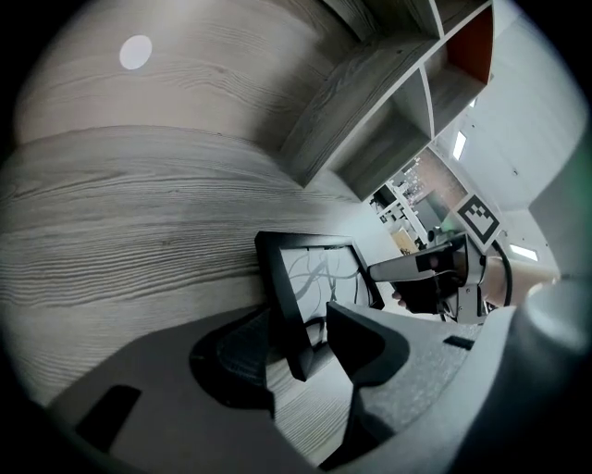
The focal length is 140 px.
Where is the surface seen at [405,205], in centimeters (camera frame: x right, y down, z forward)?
(167.1, -46.0, 182.6)

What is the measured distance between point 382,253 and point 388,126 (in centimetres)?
36.0

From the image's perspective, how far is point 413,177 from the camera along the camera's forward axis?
69.87 inches

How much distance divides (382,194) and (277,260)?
3001mm

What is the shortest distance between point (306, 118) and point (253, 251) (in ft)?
0.822

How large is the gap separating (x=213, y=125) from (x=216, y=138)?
0.026m

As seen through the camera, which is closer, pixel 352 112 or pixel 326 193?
pixel 352 112

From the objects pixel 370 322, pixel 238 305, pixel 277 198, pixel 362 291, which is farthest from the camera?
pixel 277 198

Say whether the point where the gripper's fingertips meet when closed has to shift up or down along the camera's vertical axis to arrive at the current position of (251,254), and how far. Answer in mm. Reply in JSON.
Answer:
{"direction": "up", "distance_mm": 37}

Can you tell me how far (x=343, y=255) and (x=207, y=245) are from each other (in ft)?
0.424

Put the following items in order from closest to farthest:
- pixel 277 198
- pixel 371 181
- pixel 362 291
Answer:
1. pixel 362 291
2. pixel 277 198
3. pixel 371 181

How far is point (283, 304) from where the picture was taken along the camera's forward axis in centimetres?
9.4

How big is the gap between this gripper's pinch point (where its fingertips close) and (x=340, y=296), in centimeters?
3.4

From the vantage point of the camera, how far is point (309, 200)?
21.8 cm

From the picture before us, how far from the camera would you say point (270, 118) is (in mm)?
209

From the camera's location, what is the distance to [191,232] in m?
0.096

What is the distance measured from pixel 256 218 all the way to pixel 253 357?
0.120 m

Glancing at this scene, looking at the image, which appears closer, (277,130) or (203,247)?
(203,247)

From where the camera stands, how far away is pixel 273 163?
22.7 centimetres

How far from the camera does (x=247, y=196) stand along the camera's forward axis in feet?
0.496

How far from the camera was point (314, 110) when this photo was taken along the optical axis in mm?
194

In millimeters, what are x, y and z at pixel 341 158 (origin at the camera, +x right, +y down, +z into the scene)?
(131, -229, 375)

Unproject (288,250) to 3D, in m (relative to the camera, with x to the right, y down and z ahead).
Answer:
(-0.008, 0.013, 0.117)

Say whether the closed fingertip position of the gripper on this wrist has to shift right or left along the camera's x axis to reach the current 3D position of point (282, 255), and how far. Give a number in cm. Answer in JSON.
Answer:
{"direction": "left", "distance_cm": 2.0}

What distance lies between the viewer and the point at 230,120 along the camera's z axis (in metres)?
0.182

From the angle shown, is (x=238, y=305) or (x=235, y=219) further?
(x=235, y=219)

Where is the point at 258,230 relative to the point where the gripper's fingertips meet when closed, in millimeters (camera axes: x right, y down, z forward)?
(-47, -59, 26)
